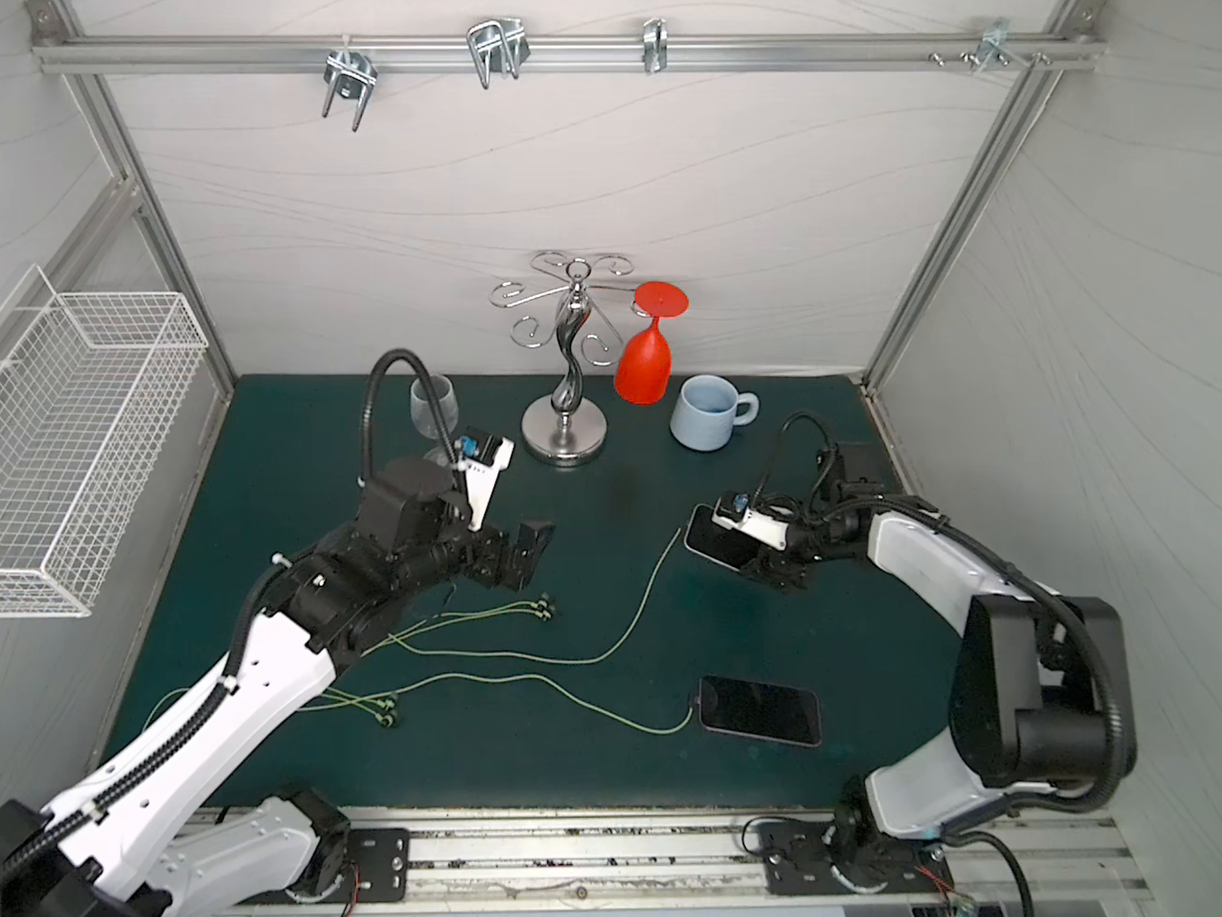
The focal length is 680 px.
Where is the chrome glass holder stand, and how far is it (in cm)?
(569, 430), 115.8 cm
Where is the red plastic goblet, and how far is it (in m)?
(644, 360), 0.993 m
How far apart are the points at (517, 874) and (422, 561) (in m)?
0.41
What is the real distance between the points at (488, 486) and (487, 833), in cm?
43.3
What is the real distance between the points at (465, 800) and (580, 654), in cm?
22.0
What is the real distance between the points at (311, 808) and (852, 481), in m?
0.66
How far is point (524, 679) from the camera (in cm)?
88.6
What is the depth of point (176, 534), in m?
1.02
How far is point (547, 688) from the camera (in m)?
0.89
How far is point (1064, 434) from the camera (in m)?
0.84
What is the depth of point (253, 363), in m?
1.24
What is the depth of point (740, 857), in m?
0.77
